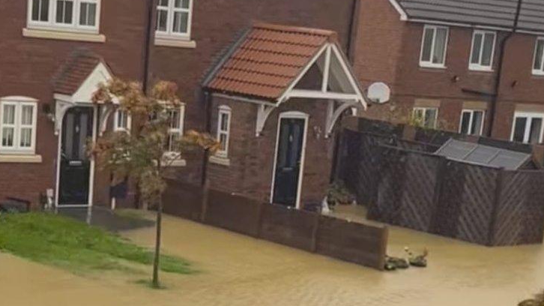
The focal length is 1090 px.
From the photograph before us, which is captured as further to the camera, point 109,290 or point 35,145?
point 35,145

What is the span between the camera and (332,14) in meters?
30.2

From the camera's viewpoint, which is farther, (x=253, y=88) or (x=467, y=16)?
(x=467, y=16)

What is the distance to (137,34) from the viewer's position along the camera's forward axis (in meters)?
26.5

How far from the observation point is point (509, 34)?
126 feet

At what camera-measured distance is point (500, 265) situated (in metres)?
24.8

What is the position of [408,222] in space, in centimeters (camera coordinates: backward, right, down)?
(-2817, 350, 178)

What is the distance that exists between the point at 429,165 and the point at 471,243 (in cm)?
221

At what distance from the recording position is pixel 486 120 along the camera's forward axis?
128ft

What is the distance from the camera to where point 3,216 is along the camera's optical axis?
2395cm

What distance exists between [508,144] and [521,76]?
8894mm

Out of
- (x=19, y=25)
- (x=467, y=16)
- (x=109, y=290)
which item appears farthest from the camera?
(x=467, y=16)

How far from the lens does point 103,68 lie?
982 inches

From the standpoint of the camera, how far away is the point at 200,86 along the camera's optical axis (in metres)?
28.0

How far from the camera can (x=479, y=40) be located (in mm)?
38017

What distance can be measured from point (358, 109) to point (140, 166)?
17.4m

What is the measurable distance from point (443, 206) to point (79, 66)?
9.66 meters

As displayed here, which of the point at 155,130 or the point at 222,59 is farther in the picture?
the point at 222,59

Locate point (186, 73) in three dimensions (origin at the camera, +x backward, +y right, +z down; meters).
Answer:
(-27.75, -2.18, -2.01)

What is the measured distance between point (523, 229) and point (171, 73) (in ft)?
31.6

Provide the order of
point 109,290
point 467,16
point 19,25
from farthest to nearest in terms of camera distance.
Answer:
point 467,16
point 19,25
point 109,290

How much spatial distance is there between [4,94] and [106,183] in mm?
3426

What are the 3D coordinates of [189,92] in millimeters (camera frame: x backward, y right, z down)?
(-27870, -2111, -1538)
